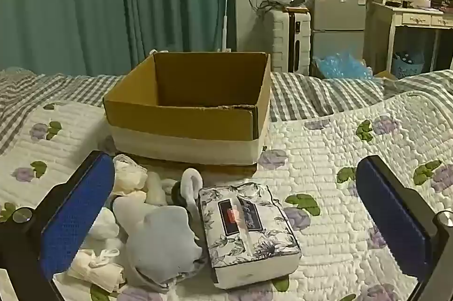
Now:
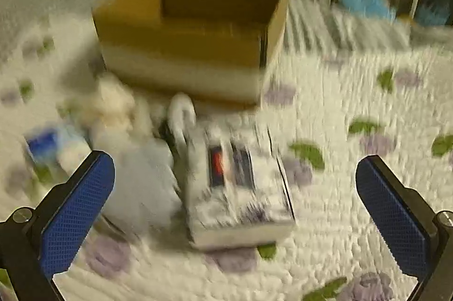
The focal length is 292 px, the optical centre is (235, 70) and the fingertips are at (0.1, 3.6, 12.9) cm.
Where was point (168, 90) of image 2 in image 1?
[174, 165]
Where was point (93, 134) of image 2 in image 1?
[113, 203]
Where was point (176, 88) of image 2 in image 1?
[181, 162]
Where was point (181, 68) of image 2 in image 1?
[183, 144]
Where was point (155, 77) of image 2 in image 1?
[161, 154]
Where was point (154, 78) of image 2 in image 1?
[161, 155]
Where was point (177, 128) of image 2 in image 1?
[187, 193]
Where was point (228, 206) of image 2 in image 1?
[244, 246]
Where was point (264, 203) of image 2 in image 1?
[274, 241]
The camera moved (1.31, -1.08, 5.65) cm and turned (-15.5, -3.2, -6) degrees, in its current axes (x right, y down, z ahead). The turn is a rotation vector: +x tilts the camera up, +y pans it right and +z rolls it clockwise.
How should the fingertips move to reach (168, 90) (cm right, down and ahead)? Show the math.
Same point in image 1: (174, 165)
Lens distortion: too large to triangulate
Depth ≈ 35.6 cm
Right of the camera = (x − centre x) × depth / focal length = (168 − 235) × 35.6 / 292 = -8.2 cm
Down from the camera = (y − centre y) × depth / focal length = (90 − 70) × 35.6 / 292 = 2.4 cm
Offset = (right, down, depth) − fingertips = (-8.2, 2.4, 35.6) − (0.1, 3.6, 12.9) = (-8.3, -1.2, 22.7) cm
Is that point where the fingertips would close? no
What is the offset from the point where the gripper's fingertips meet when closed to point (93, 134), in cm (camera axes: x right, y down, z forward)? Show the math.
Same point in image 1: (113, 203)
Lens distortion: too large to triangulate
Depth ≈ 27.5 cm
Right of the camera ≈ -14.9 cm
Down from the camera ≈ 6.7 cm
Offset = (right, down, depth) − fingertips = (-14.9, 6.7, 27.5) − (0.1, 3.6, 12.9) = (-15.0, 3.1, 14.6) cm
Is that point where the fingertips would close? no
